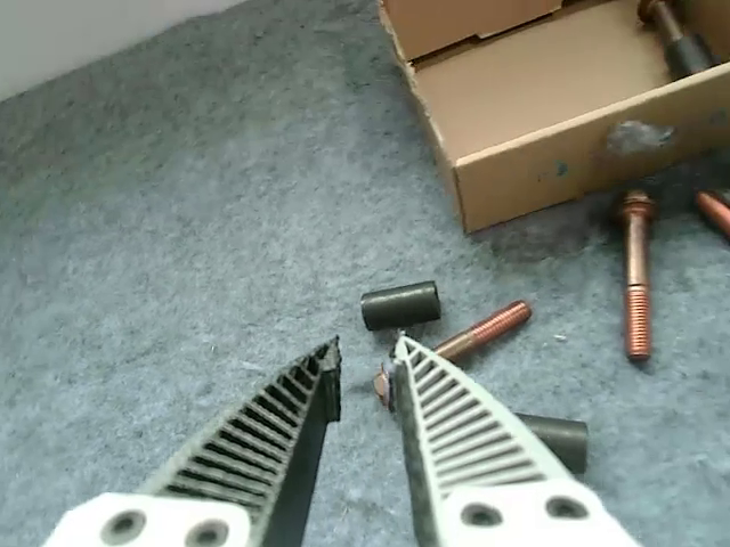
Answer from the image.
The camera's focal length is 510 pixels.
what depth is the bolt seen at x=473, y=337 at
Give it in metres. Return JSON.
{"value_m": 0.220}
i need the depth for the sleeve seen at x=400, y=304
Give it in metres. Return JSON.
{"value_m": 0.230}
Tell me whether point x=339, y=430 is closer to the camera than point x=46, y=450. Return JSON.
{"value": true}
